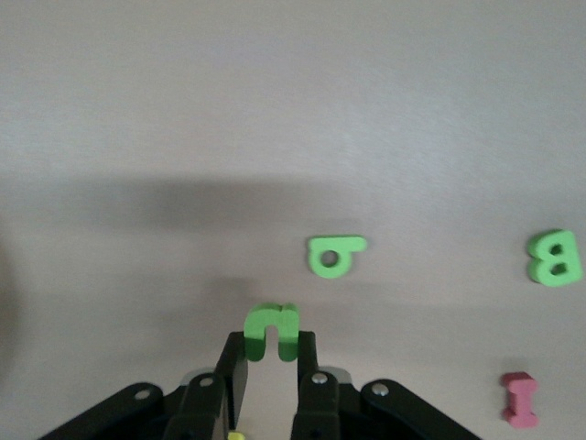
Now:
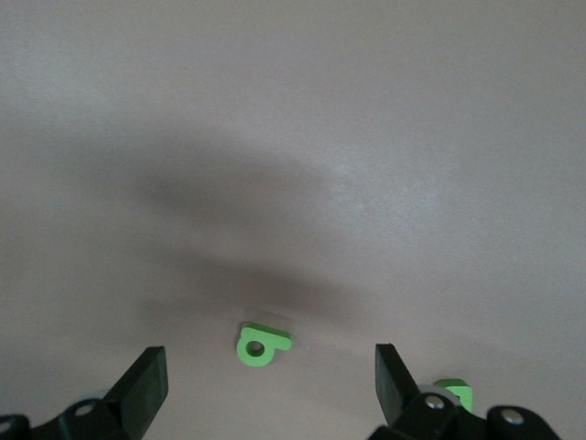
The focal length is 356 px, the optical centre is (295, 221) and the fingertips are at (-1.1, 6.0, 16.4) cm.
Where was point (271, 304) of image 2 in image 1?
[331, 210]
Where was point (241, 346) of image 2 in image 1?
[314, 260]
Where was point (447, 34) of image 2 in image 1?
out of view
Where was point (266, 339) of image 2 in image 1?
[338, 245]
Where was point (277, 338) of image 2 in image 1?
[349, 240]
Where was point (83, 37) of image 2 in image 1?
out of view
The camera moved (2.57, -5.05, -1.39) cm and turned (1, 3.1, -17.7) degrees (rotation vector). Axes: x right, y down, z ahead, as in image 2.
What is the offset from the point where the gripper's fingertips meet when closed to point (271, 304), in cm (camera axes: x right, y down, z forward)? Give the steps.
Same point in image 1: (331, 210)
Lens distortion: small
Without the rotation = (331, 210) rotated by (-1, -3.1, 17.7) degrees = (313, 225)
Parallax in y = 225 - 304 = -79 px
Pixels from centre = 225 - 221 = 4 px
Depth = (focal length * move down - pixels from centre * move ahead) / parallax = (356 * (-5.05) - 4 * (-1.39)) / (-79) = (-1797.8 - (-5.56)) / (-79) = -1792.24 / (-79) = 22.7 cm
Right of the camera = (x - centre x) * depth / focal length = (271 - 295) * 22.7 / 356 = -1.5 cm
Down from the camera = (y - centre y) * depth / focal length = (304 - 221) * 22.7 / 356 = 5.3 cm
From the fingertips = (right, down, depth) - fingertips = (-1.5, 5.3, 22.7) - (-1.1, 6.0, 16.4) = (-0.4, -0.7, 6.3) cm
Is that point where the fingertips would close? no
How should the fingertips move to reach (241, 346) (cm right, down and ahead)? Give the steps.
Same point in image 1: (314, 260)
Lens distortion: small
Without the rotation = (314, 260) rotated by (-1, -3.1, 17.7) degrees = (281, 267)
Parallax in y = 267 - 346 = -79 px
Pixels from centre = 267 - 221 = 46 px
Depth = (focal length * move down - pixels from centre * move ahead) / parallax = (356 * (-5.05) - 46 * (-1.39)) / (-79) = (-1797.8 - (-63.94)) / (-79) = -1733.86 / (-79) = 21.9 cm
Right of the camera = (x - centre x) * depth / focal length = (241 - 295) * 21.9 / 356 = -3.3 cm
Down from the camera = (y - centre y) * depth / focal length = (346 - 221) * 21.9 / 356 = 7.7 cm
From the fingertips = (right, down, depth) - fingertips = (-3.3, 7.7, 21.9) - (-1.1, 6.0, 16.4) = (-2.2, 1.7, 5.5) cm
Is that point where the fingertips would close? no
